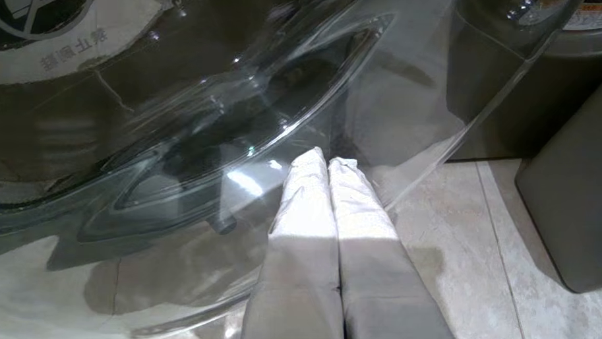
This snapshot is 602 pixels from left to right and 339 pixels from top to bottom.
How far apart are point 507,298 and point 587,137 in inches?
11.04

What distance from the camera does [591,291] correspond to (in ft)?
2.255

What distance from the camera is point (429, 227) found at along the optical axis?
29.73 inches

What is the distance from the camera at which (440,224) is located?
759 mm

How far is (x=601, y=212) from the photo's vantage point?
1.978 feet

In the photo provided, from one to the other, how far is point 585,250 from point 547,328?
0.139 meters

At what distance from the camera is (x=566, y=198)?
2.196ft

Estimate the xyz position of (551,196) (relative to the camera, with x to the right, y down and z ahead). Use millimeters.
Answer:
(410, 46, 704)

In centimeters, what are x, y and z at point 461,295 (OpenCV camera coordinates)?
(26.5, 20.8, 69.8)

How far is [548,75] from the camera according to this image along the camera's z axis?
0.614 m

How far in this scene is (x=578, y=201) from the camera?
64.5 centimetres

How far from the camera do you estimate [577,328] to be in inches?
26.76

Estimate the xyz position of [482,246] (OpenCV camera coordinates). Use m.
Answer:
(0.315, 0.135, 0.741)

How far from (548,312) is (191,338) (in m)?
0.576

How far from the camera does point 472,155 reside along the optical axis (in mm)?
793

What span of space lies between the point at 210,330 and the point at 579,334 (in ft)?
1.926

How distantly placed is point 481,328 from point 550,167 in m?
0.280
